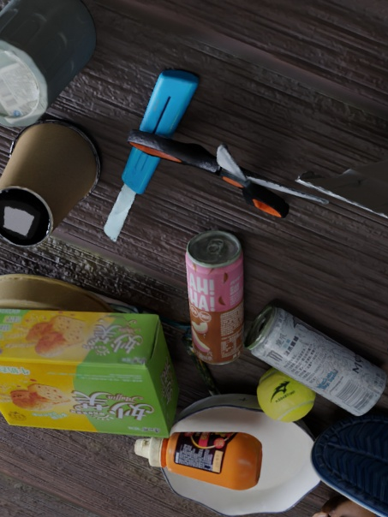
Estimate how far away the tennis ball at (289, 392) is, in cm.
88.3
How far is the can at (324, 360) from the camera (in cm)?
83.7
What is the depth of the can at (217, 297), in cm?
82.4
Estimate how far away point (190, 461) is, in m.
0.89
